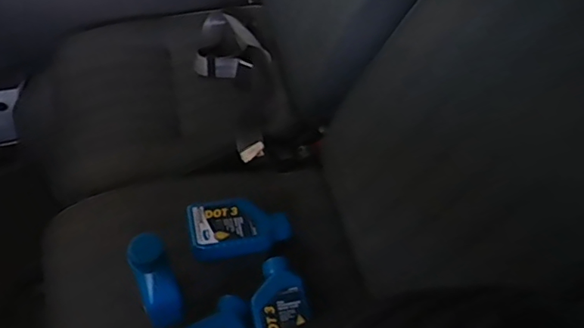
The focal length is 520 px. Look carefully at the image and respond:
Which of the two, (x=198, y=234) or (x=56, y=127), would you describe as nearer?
(x=198, y=234)

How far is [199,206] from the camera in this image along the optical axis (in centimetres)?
74.3

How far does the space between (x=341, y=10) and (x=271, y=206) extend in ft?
1.029

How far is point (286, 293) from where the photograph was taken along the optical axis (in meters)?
0.690

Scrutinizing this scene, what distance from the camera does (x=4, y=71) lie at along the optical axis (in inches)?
49.77

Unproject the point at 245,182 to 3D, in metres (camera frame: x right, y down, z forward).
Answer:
(-0.074, 0.029, 0.819)

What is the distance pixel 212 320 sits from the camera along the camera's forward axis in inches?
25.67

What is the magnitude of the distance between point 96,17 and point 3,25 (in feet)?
0.670

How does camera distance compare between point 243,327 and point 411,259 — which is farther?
point 411,259

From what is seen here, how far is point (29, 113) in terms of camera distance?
1.377 m

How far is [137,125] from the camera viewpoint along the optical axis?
1.020m

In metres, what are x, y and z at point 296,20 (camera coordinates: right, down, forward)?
(0.009, -0.250, 0.902)

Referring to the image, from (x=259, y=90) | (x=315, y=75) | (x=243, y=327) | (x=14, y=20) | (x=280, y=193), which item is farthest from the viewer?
(x=14, y=20)

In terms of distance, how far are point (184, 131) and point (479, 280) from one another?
0.595 metres

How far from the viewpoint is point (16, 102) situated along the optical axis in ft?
4.517

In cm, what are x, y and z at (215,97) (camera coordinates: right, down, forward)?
(-14.8, -13.1, 101.0)

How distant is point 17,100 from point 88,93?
1.511 feet

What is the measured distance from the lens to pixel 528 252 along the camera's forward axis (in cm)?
66.7

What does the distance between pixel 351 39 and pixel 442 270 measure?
36.9 centimetres

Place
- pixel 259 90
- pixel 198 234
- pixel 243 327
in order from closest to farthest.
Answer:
pixel 243 327 → pixel 198 234 → pixel 259 90

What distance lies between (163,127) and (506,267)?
2.176 ft

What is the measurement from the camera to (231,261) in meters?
0.727

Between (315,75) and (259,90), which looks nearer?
(315,75)
